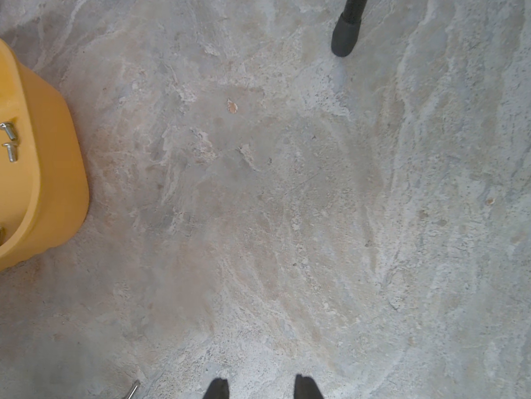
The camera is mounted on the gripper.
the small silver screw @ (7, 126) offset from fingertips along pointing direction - 23.1 cm.
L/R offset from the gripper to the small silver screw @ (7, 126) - Left: 24.5 cm.
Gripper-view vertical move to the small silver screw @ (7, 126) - Up.
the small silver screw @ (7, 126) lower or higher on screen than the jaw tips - Higher.
